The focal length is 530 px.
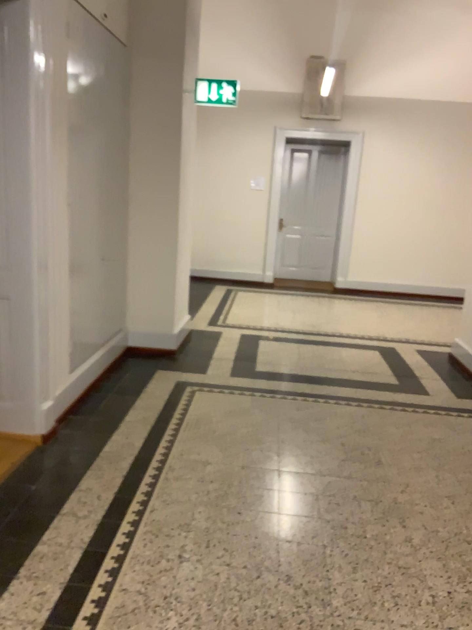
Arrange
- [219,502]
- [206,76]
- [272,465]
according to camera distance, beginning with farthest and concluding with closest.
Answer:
[206,76]
[272,465]
[219,502]

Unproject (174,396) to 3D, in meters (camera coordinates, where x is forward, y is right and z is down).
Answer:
(3.81, -0.44, 0.64)

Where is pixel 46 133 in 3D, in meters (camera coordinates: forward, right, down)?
(2.75, -0.98, -0.91)

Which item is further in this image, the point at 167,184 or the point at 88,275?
the point at 167,184

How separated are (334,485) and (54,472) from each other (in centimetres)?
146

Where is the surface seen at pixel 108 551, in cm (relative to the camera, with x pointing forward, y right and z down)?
(217, -52, 100)

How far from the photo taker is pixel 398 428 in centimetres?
353

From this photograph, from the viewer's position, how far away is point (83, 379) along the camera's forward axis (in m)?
3.56

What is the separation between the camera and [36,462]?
2.80 metres

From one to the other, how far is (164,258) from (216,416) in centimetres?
162

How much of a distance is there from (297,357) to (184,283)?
125 cm

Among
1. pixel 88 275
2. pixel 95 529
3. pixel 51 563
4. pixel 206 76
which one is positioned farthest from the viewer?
pixel 206 76

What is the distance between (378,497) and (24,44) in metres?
2.90

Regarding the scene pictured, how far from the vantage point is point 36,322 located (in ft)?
9.68

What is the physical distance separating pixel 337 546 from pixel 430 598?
41 centimetres

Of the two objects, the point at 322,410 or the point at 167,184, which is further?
the point at 167,184

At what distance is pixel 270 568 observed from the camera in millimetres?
2137

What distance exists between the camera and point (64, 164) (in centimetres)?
292

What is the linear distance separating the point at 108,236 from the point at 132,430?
1583mm

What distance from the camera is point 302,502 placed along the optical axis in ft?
8.55

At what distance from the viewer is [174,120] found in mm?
4375

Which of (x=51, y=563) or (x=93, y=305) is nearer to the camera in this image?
(x=51, y=563)

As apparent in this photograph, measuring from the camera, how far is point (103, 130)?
368 cm
